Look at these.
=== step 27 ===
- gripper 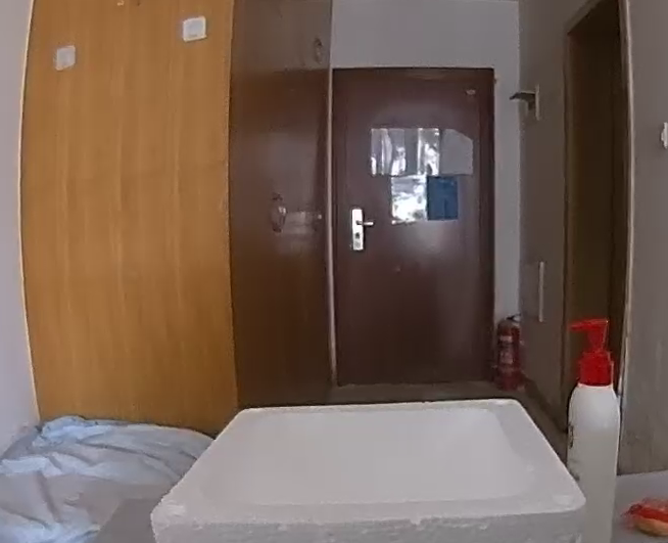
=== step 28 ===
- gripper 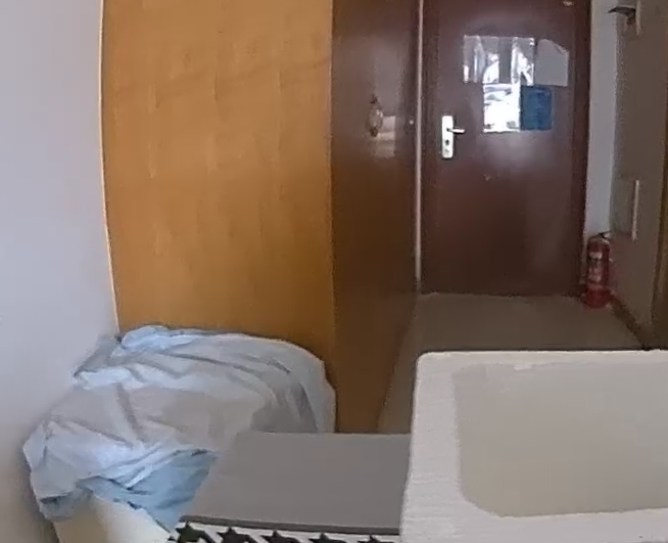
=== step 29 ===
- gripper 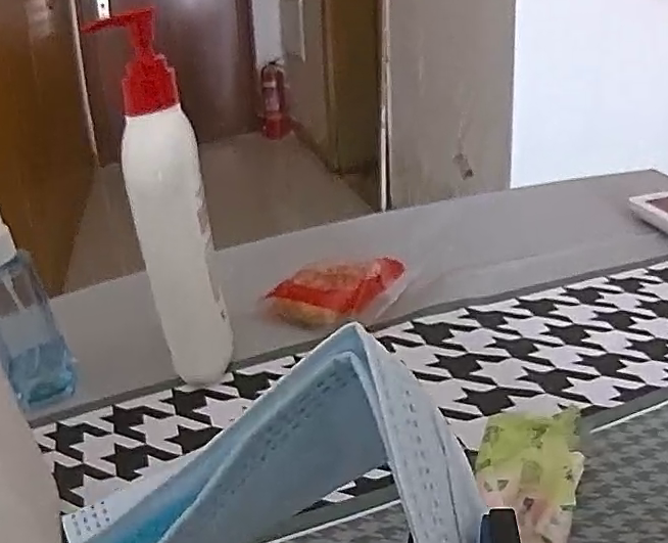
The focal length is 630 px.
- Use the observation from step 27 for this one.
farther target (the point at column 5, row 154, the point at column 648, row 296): The point at column 648, row 296.
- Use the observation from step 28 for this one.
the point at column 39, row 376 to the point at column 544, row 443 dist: 3.9 ft.
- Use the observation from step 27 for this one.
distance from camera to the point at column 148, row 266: 4.9 ft.
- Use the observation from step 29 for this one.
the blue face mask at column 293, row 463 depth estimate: 0.4 ft.
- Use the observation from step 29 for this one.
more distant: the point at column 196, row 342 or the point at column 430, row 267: The point at column 430, row 267.
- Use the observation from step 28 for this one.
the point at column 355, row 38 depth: 5.3 ft.
